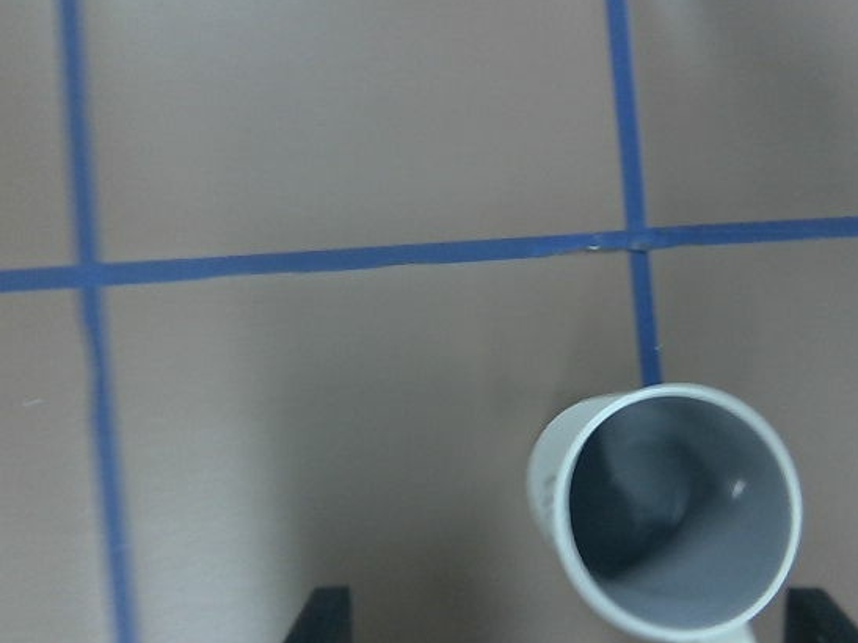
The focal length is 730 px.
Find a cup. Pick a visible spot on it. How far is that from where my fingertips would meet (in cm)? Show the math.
Where the fingertips would meet: pixel (562, 607), depth ≈ 16.0 cm
Cup: pixel (664, 491), depth ≈ 33.2 cm
Ahead = object depth − fingertip depth = 33.2 − 16.0 = 17.2 cm
Right of the fingertips ≈ 6.0 cm
Down from the fingertips ≈ 0.9 cm
Total distance = √(ahead² + right² + down²) = √(17.2² + 6.0² + 0.9²) = 18.2 cm
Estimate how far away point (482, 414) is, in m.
0.326
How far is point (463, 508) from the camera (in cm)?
32.3
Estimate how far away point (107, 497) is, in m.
0.307
